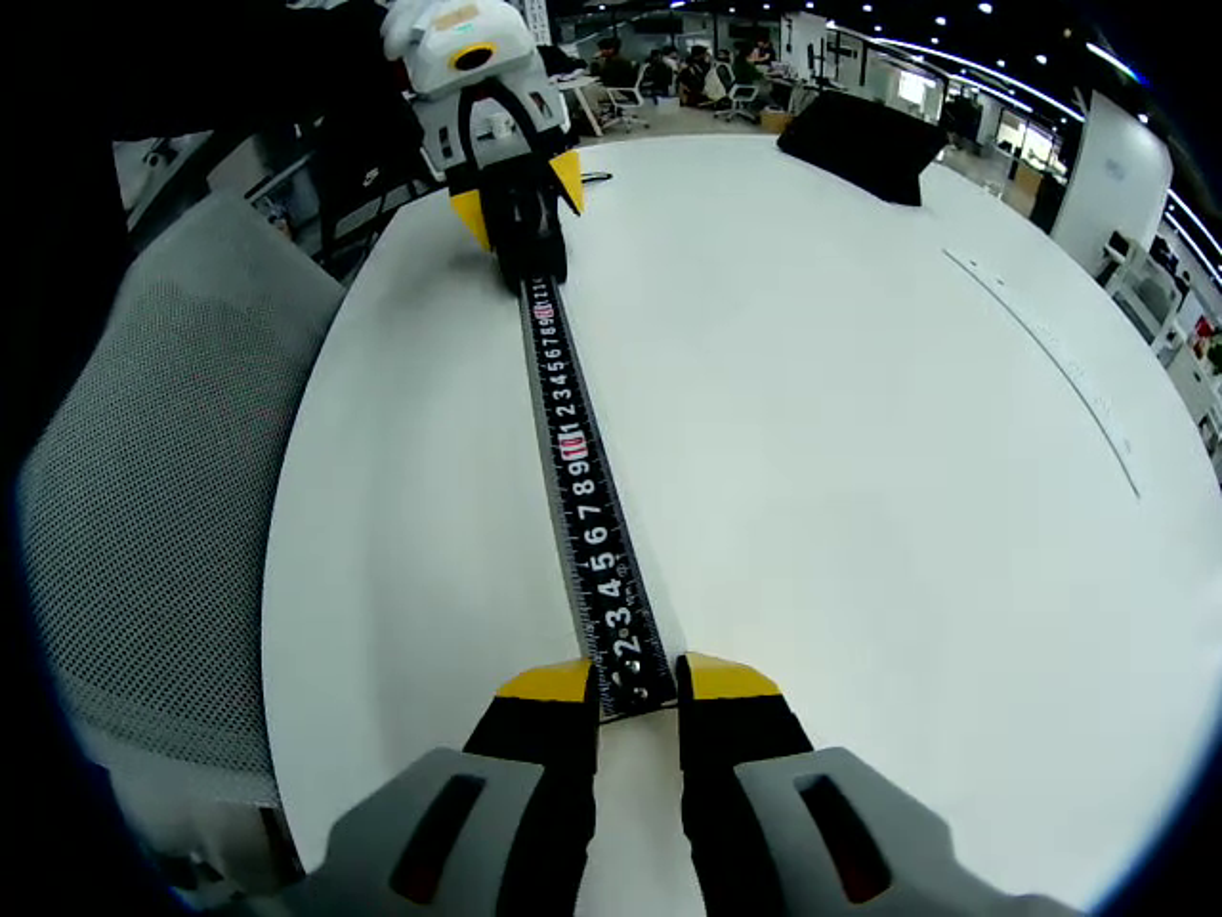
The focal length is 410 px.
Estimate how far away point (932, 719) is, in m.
0.098
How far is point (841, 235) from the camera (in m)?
0.270
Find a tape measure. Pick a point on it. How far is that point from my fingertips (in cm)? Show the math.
Where the fingertips would meet: at (638, 654), depth ≈ 12.5 cm
Tape measure: at (608, 600), depth ≈ 13.1 cm
Ahead = object depth − fingertip depth = 13.1 − 12.5 = 0.6 cm
Right of the fingertips ≈ -1.0 cm
Down from the fingertips ≈ -1.8 cm
Straight-line distance = √(ahead² + right² + down²) = √(0.6² + (-1.0)² + (-1.8)²) = 2.1 cm
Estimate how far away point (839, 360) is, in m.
0.191
